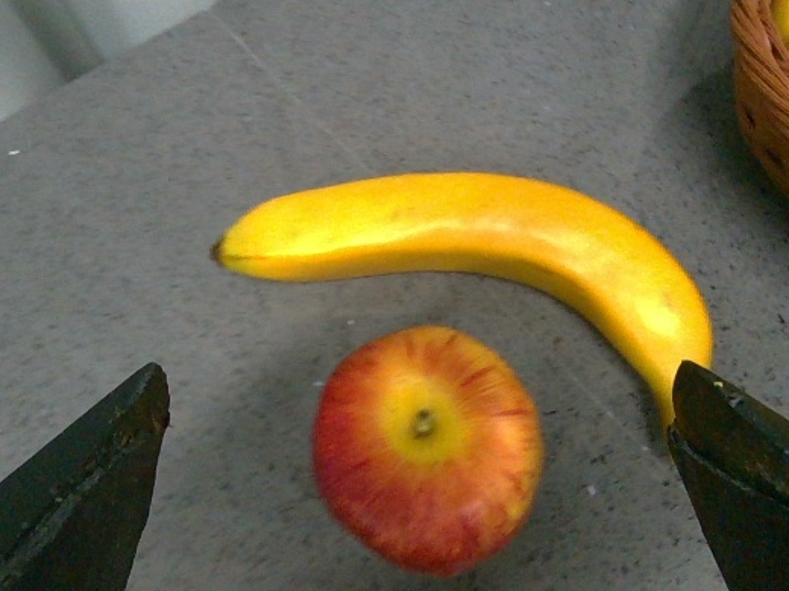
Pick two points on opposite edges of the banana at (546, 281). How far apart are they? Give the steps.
True size ≈ 15.2 cm
Opposite edges: (298, 192), (710, 341)
Size in the image = √((710 - 298)² + (341 - 192)²) = 438 px
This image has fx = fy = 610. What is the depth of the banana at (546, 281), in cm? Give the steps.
Depth = focal length · true size / size in the image = 610 · 15.2 / 438 = 21.2 cm
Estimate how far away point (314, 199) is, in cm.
22.9
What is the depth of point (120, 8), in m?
0.340
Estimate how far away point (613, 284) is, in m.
0.203
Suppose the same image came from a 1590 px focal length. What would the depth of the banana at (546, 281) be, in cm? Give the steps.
Depth = focal length · true size / size in the image = 1590 · 15.2 / 438 = 55.2 cm
